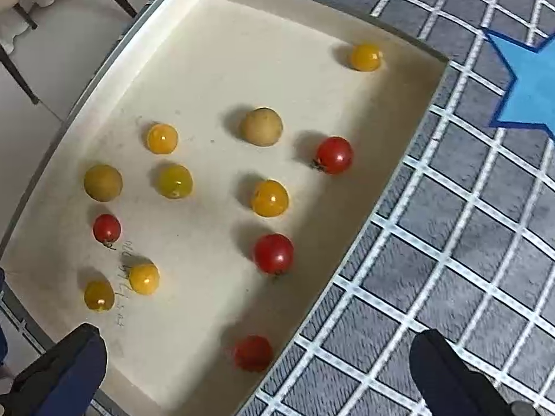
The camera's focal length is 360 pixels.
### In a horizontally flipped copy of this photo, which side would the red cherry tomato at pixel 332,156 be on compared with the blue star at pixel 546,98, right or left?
right

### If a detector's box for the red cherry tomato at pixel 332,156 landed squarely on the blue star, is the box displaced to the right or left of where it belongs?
right

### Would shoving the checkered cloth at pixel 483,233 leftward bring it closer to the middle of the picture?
yes

